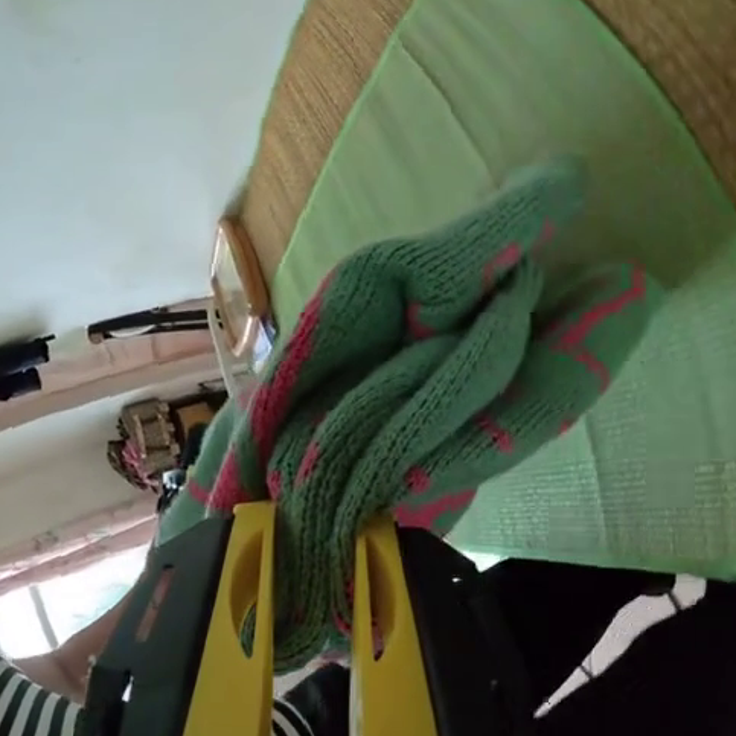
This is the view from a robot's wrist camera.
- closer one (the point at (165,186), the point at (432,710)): The point at (432,710).
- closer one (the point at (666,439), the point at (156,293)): The point at (666,439).
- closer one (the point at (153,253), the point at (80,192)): The point at (80,192).
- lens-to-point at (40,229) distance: 959 millimetres.
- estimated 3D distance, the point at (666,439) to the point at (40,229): 1365 millimetres.
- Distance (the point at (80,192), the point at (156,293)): 658 millimetres.
